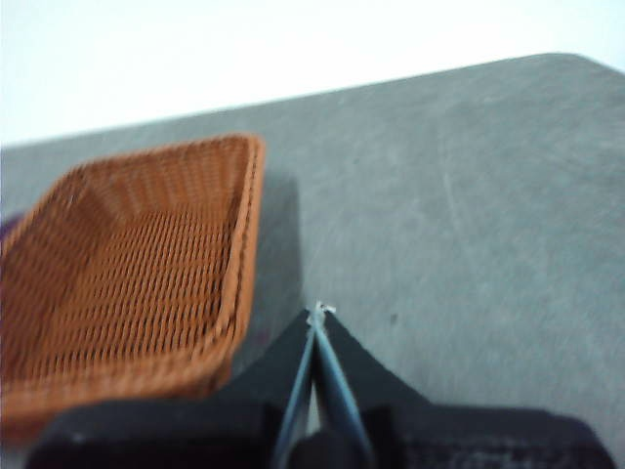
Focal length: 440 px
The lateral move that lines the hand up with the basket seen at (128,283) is 0.153 meters left.
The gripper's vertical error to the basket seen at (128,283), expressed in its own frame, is 0.092 meters down.
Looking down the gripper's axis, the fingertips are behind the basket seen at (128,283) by 0.209 meters.
